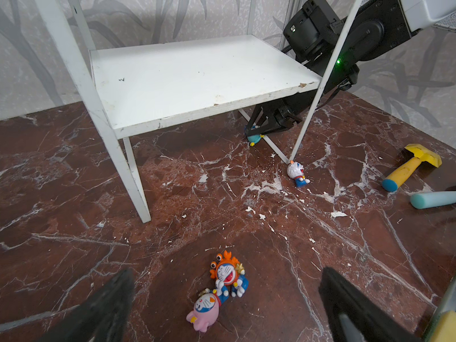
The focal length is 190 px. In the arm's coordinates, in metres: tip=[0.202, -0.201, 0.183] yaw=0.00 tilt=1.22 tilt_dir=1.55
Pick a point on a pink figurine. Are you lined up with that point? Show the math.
Pink figurine: pixel (204, 312)
Where the gripper would land if it went straight down: (214, 325)
Gap right in the picture ≈ -0.012 m
Gap up in the picture ≈ 0.010 m
Picture right, in the arm's axes = (cos(yaw), sin(yaw)) = (cos(0.00), sin(0.00)) = (1.000, 0.000)
Picture up, in the arm's axes = (-sin(yaw), cos(yaw)) = (0.000, 1.000)
Move = gap right × picture right + gap up × picture up = -0.012 × (1.000, 0.000) + 0.010 × (0.000, 1.000) = (-0.012, 0.010) m
New position = tip + move = (0.202, -0.201) + (-0.012, 0.010) = (0.190, -0.191) m
Distance to move = √((-0.012)² + 0.010²) = 0.016 m
Lined up (within 0.02 m)? 0.016 < 0.02, so yes
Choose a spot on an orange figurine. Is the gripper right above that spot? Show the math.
Orange figurine: pixel (228, 272)
Where the gripper would land if it went straight down: (214, 325)
Gap right in the picture ≈ 0.015 m
Gap up in the picture ≈ 0.048 m
Picture right, in the arm's axes = (cos(yaw), sin(yaw)) = (cos(0.00), sin(0.00)) = (1.000, 0.000)
Picture up, in the arm's axes = (-sin(yaw), cos(yaw)) = (0.000, 1.000)
Move = gap right × picture right + gap up × picture up = 0.015 × (1.000, 0.000) + 0.048 × (0.000, 1.000) = (0.015, 0.048) m
New position = tip + move = (0.202, -0.201) + (0.015, 0.048) = (0.217, -0.153) m
Distance to move = √(0.015² + 0.048²) = 0.050 m
Lined up (within 0.02 m)? 0.050 ≥ 0.02, so no
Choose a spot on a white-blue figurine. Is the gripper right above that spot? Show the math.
White-blue figurine: pixel (296, 173)
Where the gripper would land if it went straight down: (214, 325)
Gap right in the picture ≈ 0.142 m
Gap up in the picture ≈ 0.208 m
Picture right, in the arm's axes = (cos(yaw), sin(yaw)) = (cos(0.00), sin(0.00)) = (1.000, 0.000)
Picture up, in the arm's axes = (-sin(yaw), cos(yaw)) = (0.000, 1.000)
Move = gap right × picture right + gap up × picture up = 0.142 × (1.000, 0.000) + 0.208 × (0.000, 1.000) = (0.142, 0.208) m
New position = tip + move = (0.202, -0.201) + (0.142, 0.208) = (0.344, 0.007) m
Distance to move = √(0.142² + 0.208²) = 0.252 m
Lined up (within 0.02 m)? 0.252 ≥ 0.02, so no
